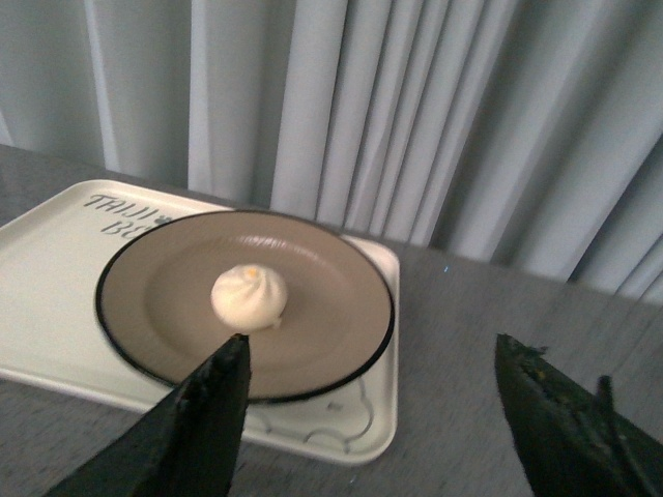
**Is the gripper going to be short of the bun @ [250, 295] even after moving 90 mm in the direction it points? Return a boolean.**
True

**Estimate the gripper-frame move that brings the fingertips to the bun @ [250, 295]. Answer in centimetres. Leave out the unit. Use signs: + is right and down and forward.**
(-7.0, 11.2, 17.6)

